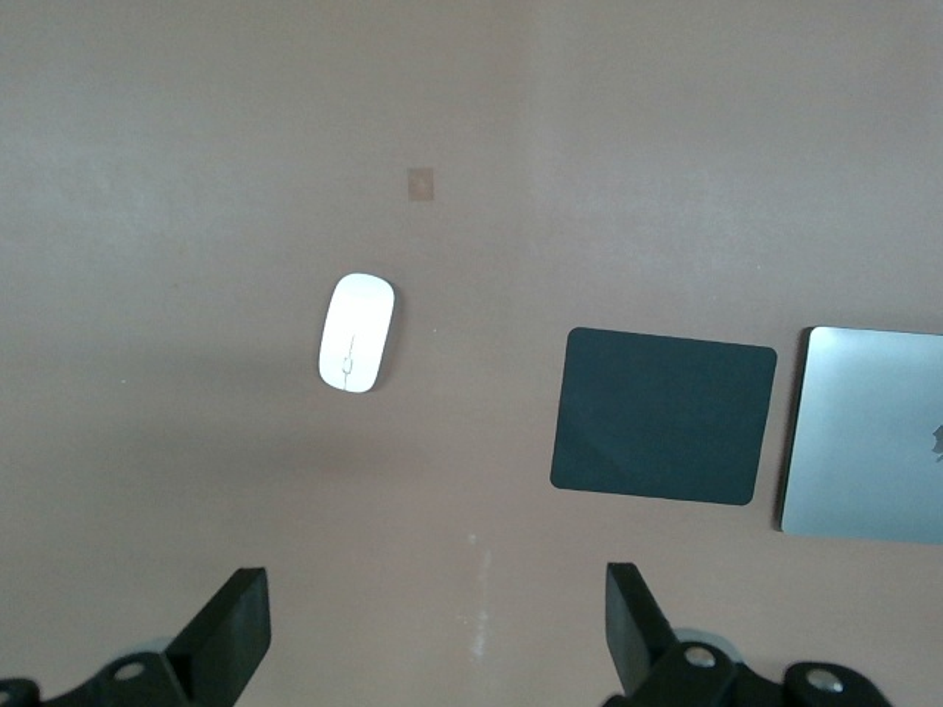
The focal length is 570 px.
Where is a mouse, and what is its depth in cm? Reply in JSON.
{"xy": [358, 317], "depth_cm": 53.2}
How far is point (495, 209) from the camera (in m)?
0.54
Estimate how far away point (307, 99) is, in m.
0.52
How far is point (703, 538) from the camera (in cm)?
58.1
